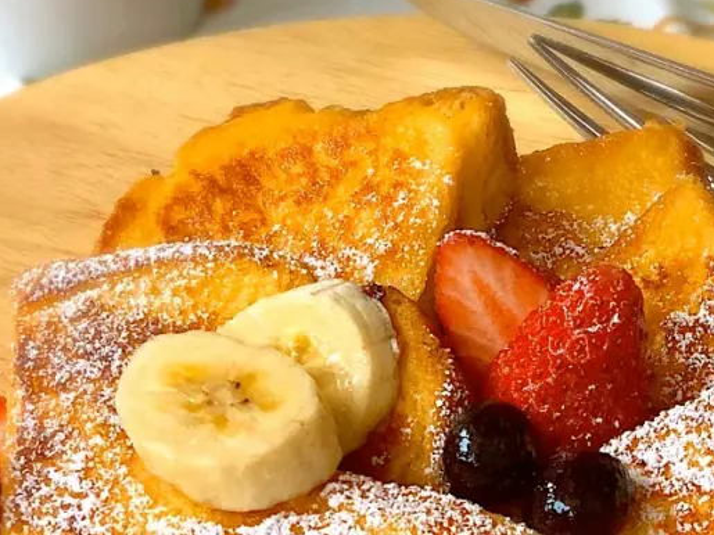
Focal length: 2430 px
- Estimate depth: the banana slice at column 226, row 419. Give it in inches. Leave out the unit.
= 13.6
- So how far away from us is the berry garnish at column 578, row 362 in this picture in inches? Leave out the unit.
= 14.1
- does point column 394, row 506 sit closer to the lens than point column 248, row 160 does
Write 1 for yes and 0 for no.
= 1
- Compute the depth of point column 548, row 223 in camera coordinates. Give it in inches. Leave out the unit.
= 16.1
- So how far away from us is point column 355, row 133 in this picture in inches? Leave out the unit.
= 16.0
